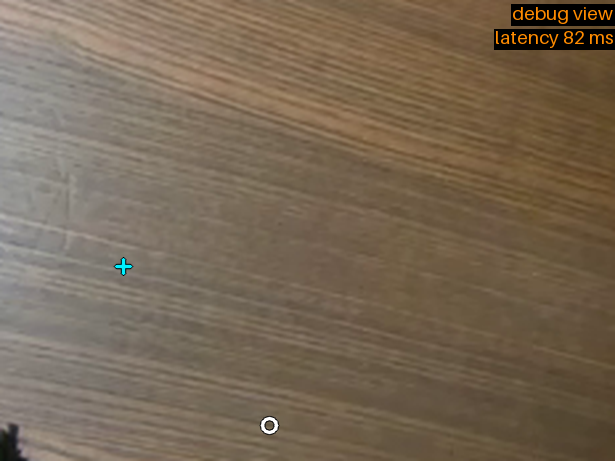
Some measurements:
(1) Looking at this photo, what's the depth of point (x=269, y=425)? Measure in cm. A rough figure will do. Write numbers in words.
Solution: twenty-nine centimetres
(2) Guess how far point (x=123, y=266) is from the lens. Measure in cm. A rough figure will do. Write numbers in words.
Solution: thirty centimetres
